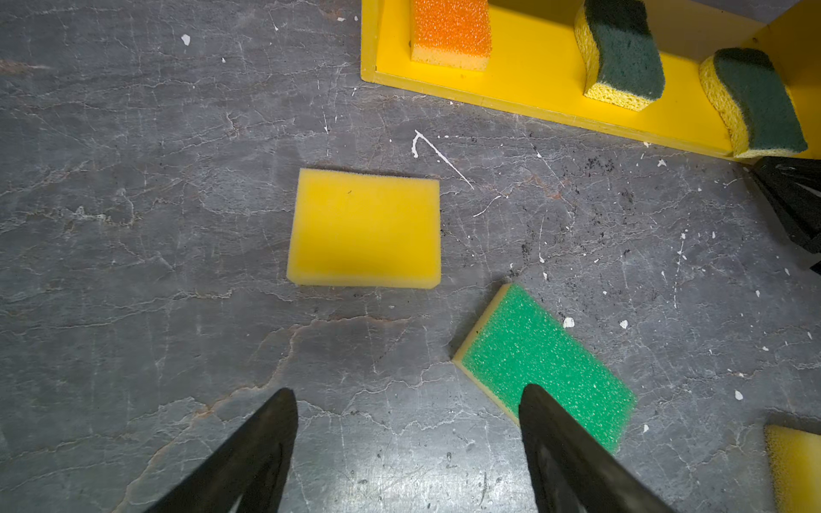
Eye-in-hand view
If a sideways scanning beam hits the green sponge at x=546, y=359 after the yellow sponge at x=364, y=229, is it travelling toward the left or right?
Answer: Right
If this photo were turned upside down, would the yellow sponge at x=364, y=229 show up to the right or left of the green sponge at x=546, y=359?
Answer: Right
